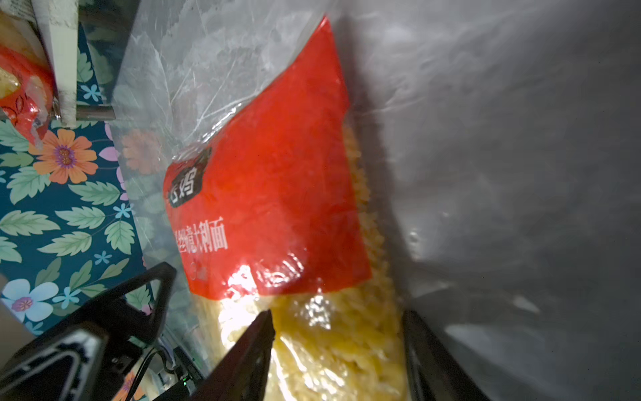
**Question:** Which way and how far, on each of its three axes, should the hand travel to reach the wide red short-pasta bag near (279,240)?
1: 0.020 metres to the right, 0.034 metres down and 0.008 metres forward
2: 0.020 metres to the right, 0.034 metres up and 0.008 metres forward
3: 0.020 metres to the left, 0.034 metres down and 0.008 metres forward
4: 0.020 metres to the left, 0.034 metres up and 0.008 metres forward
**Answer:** 4

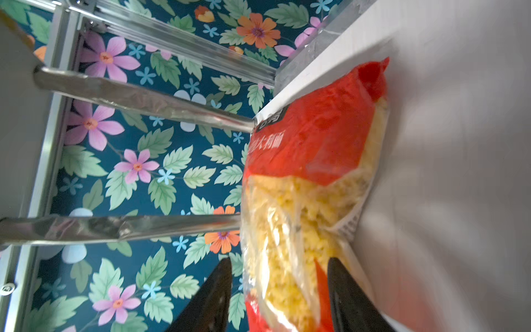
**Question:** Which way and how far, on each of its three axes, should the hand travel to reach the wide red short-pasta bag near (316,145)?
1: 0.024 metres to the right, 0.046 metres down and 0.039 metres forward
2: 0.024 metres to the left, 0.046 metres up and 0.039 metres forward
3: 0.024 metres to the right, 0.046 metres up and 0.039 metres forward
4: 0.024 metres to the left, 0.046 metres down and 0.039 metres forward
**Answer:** 3

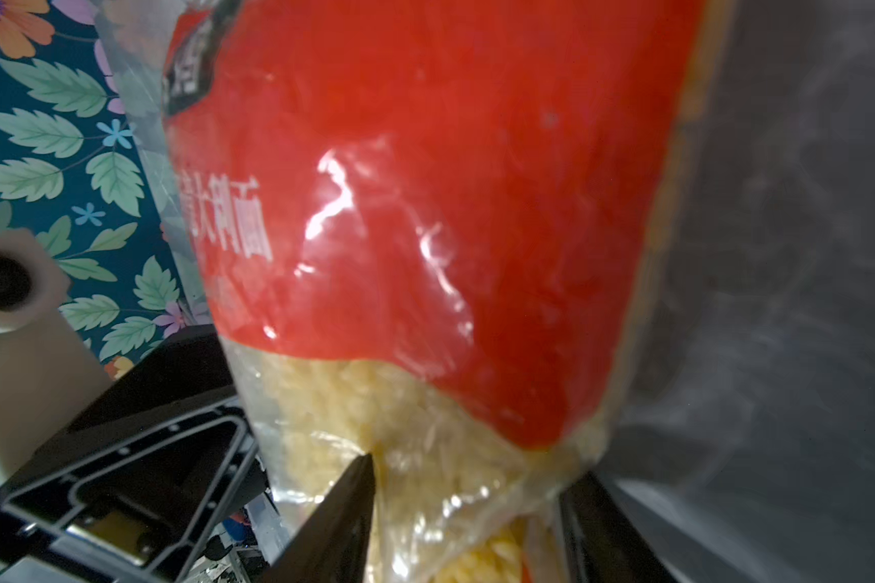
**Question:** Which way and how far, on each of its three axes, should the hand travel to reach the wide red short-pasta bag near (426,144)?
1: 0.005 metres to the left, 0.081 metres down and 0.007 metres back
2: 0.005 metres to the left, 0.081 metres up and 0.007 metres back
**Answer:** 2

